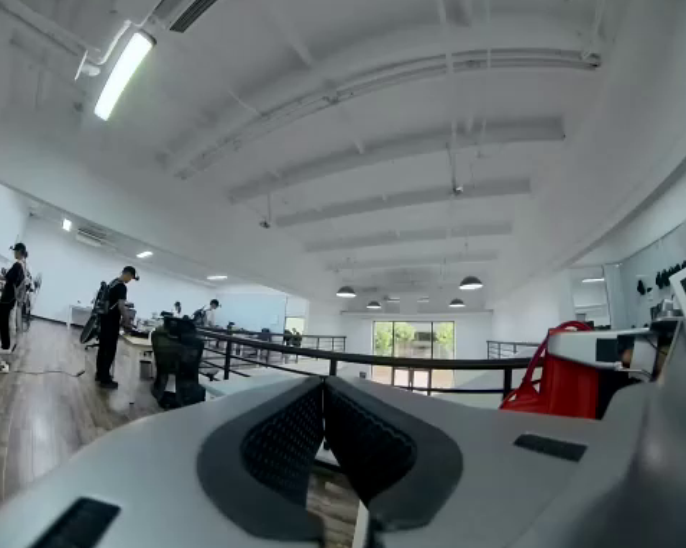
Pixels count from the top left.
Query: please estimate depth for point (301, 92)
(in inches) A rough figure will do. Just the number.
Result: 73
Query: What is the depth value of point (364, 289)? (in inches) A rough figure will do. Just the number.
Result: 351
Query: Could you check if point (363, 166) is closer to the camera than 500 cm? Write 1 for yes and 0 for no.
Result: 1
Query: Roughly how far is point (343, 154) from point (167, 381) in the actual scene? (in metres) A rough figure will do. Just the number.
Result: 3.73
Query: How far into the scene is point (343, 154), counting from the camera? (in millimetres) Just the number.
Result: 3191
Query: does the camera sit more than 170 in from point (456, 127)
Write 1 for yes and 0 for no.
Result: 0
